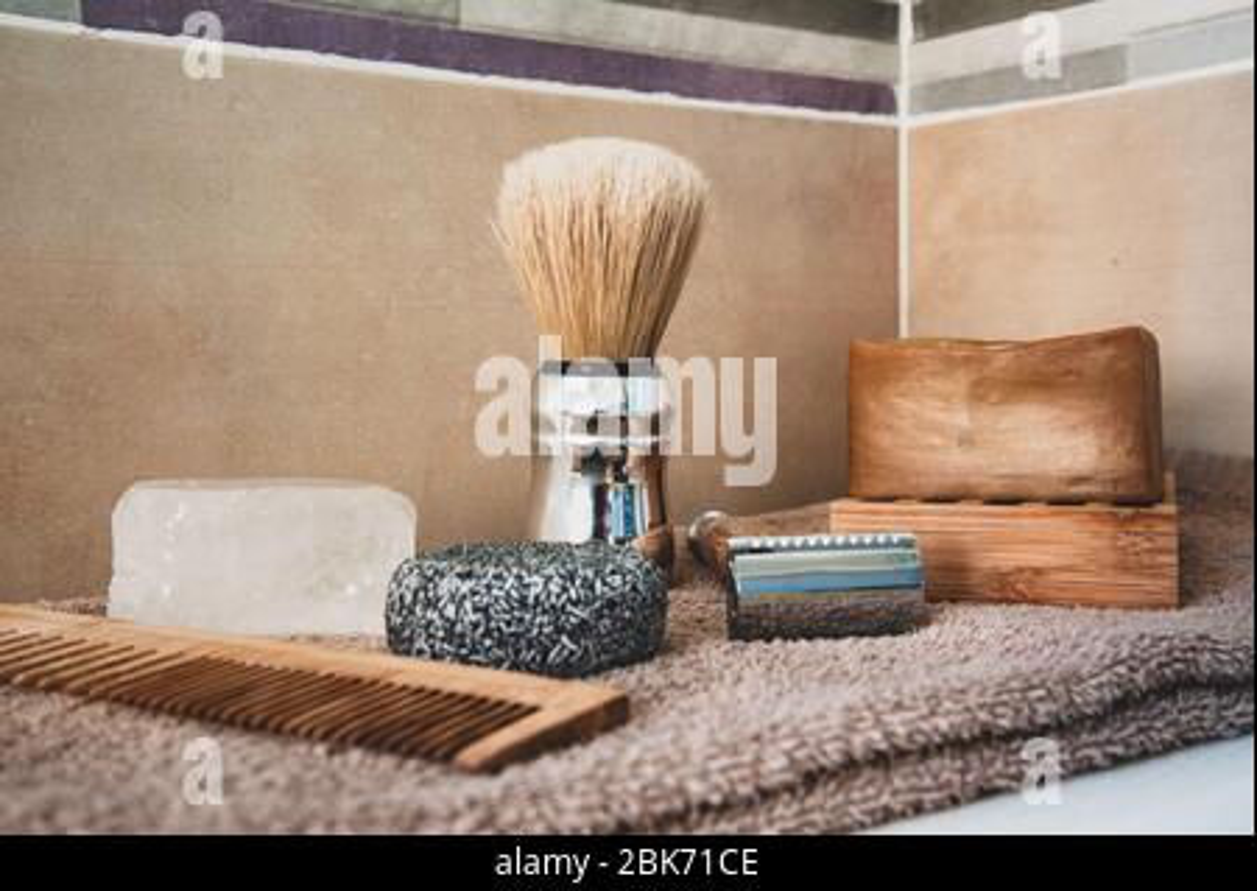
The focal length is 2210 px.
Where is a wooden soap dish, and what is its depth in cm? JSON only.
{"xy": [1034, 548], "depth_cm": 58.2}
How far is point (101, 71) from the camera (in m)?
0.623
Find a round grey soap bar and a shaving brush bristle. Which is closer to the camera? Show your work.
Round grey soap bar: at (529, 607), depth ≈ 50.6 cm
Shaving brush bristle: at (601, 241), depth ≈ 60.2 cm
Depths: 50.6 < 60.2
Closer to the camera: round grey soap bar
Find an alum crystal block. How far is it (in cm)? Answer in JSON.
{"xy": [258, 554], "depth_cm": 56.4}
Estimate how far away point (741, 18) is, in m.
0.748
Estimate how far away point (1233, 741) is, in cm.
52.0
